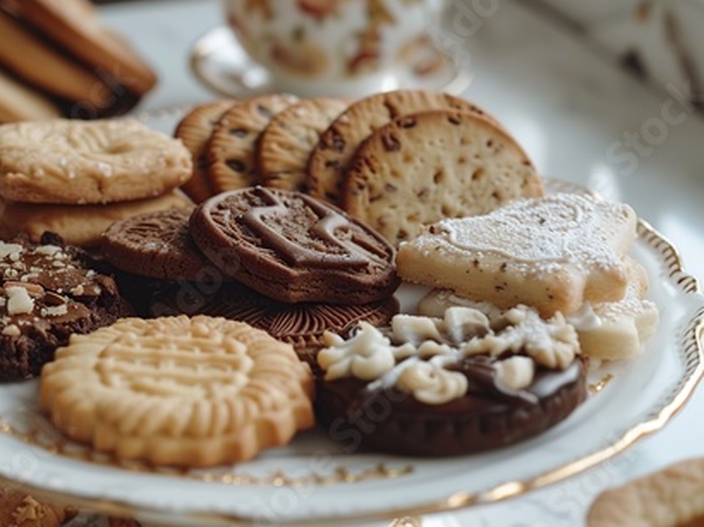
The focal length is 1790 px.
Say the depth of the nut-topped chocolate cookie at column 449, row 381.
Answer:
47.2 cm
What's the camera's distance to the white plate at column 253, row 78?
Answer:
80.4 cm
